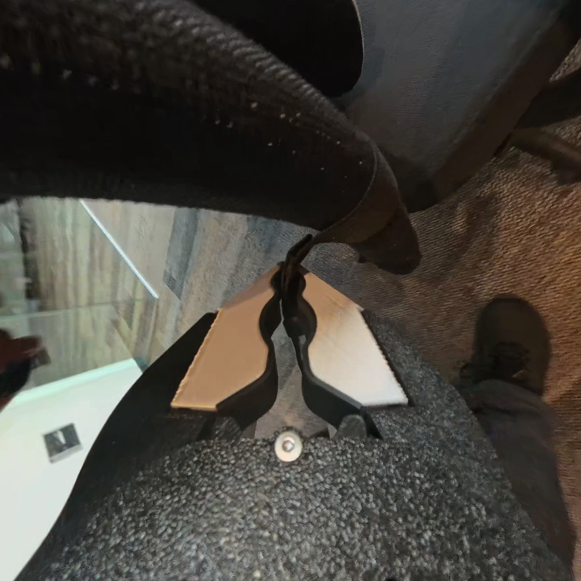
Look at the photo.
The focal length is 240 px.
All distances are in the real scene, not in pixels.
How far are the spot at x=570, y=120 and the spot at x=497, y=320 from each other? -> About 377 mm.
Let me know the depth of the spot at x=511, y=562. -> About 38 mm.
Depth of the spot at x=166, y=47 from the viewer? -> About 66 mm.
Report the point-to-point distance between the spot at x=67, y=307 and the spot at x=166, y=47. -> About 4085 mm.
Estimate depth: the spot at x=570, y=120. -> About 431 mm.
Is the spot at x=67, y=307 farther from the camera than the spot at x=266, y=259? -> Yes.
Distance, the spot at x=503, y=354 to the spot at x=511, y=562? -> About 599 mm.
